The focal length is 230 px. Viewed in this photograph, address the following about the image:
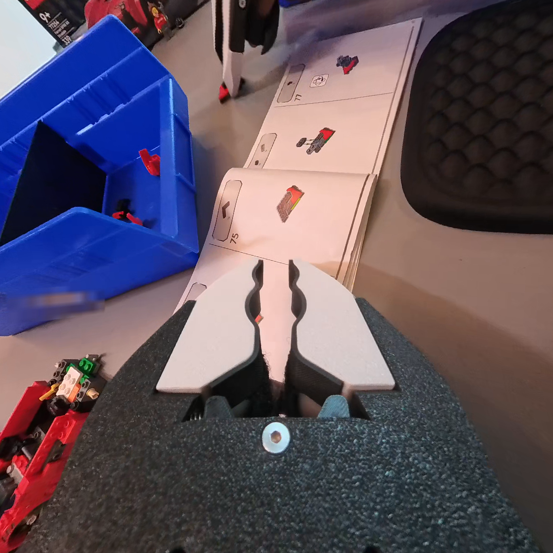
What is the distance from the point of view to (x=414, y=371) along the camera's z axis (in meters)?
0.067

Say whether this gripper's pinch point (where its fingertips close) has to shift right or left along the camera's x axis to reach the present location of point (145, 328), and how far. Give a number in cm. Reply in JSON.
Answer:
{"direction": "left", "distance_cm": 11.8}

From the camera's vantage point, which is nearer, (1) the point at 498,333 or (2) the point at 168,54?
(1) the point at 498,333

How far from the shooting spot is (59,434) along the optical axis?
0.176 metres

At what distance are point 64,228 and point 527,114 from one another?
27.3 cm

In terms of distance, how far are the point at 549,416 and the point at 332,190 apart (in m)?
0.170

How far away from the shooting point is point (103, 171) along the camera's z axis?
30.7cm

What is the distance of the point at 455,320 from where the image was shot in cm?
13.2

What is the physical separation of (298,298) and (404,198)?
12.4cm

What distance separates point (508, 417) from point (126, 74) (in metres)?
0.392

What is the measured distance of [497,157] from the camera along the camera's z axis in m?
0.137

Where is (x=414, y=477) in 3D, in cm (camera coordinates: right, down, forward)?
(2.6, 3.8, 4.4)

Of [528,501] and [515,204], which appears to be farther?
[515,204]

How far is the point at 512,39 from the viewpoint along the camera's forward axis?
156mm

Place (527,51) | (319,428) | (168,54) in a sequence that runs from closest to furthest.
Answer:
(319,428), (527,51), (168,54)

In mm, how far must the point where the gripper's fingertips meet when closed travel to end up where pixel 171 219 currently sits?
87

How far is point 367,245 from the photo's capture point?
164 millimetres

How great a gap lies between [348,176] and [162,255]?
0.154 m

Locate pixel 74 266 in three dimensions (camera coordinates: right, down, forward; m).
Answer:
(-0.142, -0.007, 0.163)

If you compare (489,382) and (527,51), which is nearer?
(489,382)

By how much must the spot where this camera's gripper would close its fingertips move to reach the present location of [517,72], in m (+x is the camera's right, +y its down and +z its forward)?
(0.154, -0.121, 0.004)

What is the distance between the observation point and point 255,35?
22.8 centimetres

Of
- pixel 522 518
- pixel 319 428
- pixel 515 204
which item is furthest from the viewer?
pixel 515 204

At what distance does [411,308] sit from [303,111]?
8.33 inches

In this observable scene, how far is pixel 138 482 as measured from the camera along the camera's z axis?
0.044 meters

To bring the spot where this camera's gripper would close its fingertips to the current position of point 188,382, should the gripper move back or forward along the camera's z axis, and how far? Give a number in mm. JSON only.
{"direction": "back", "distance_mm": 79}

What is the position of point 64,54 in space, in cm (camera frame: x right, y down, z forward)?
(-19.4, -20.2, 21.2)
